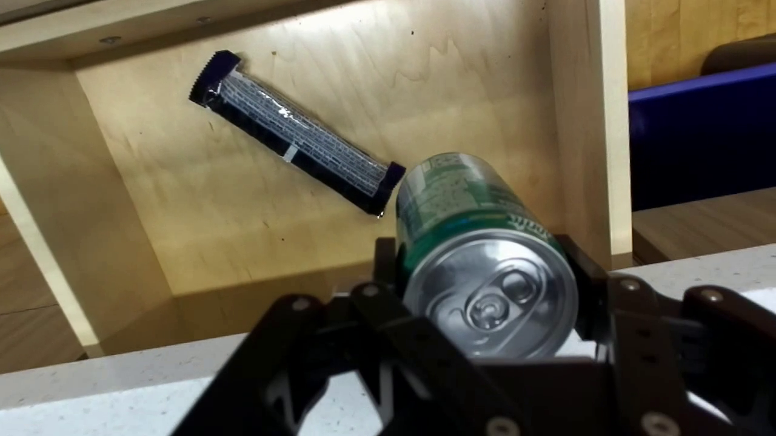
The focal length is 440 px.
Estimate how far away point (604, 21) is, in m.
0.223
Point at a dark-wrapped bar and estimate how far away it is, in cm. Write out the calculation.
Location: (300, 138)
Opposite edges: (282, 158), (311, 114)
Span in pixels = sqrt((311 - 282)^2 + (158 - 114)^2) = 53 px
Physical span: about 3.8 cm
Depth = focal length * physical span / span in pixels = 440 * 3.8 / 53 = 31.5 cm
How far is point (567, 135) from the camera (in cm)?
31.0
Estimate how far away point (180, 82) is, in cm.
32.5
